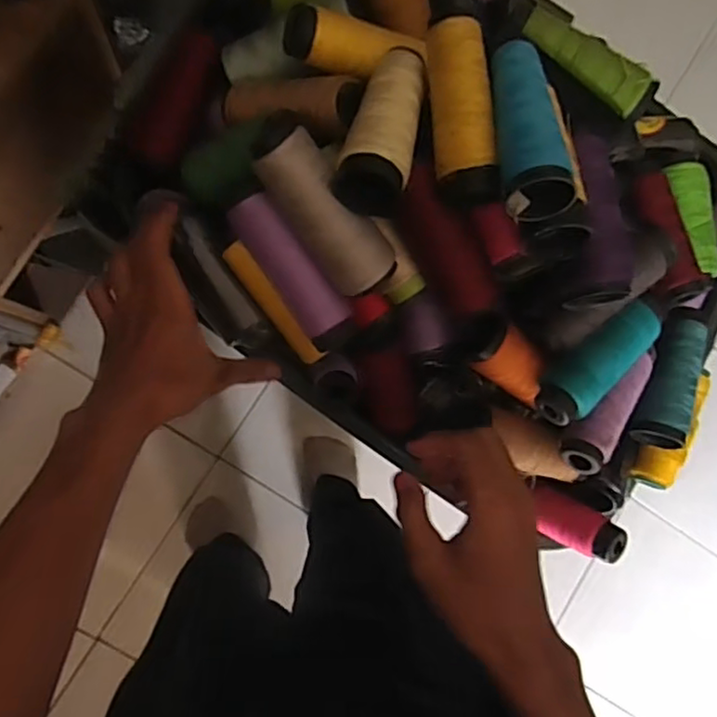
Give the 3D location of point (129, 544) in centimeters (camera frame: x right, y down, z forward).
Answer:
(-43.7, 35.7, 125.3)

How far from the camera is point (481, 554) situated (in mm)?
346

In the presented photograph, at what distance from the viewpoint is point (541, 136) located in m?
0.360

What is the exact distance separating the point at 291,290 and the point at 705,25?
141.9 cm

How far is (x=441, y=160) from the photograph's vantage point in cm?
38.9

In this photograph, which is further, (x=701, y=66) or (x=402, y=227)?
(x=701, y=66)

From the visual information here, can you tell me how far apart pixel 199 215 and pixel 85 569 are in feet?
0.826

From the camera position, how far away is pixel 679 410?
20.64 inches

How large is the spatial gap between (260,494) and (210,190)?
0.900 m

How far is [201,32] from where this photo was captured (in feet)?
1.612

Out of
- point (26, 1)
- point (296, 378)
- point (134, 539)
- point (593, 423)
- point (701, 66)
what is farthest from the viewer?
point (701, 66)

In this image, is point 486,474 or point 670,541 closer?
point 486,474

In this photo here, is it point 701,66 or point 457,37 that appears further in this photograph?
point 701,66

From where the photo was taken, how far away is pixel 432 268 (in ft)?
1.489

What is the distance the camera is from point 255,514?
4.168ft

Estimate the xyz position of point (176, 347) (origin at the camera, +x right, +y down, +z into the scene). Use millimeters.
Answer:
(-123, -7, 443)

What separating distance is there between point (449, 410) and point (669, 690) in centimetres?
131.5

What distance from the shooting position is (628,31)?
1.375 m

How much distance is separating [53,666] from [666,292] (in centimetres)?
47.7

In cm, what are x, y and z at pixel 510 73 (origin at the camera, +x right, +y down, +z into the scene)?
(9.0, -16.8, 38.3)

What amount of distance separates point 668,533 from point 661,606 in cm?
17.8

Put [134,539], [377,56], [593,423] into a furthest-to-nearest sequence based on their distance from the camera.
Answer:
[134,539], [593,423], [377,56]

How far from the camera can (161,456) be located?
126.8cm
